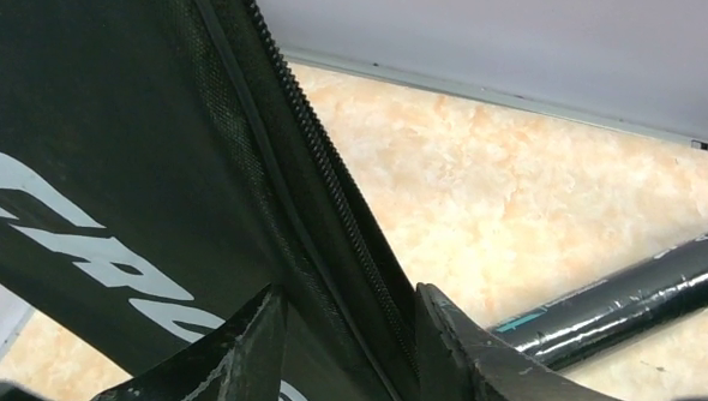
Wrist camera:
Prompt: Based on this photo, what's the distance between pixel (509, 191) and pixel (624, 389), in cm? Round it. Reply in plain English.
Response: Roughly 23 cm in a straight line.

Prompt: Estimate the extra distance from the camera to pixel (541, 226) compared with pixel (624, 389). I need it in cm. Round it. Reply in plain English.
Response: by 10 cm

Prompt: what is distance of pixel (529, 77) to the camera
I need it in cm. Round it. Reply in plain English.
Response: Roughly 70 cm from the viewpoint.

Prompt: is pixel (509, 191) closer than 100 cm to the camera
Answer yes or no.
Response: Yes

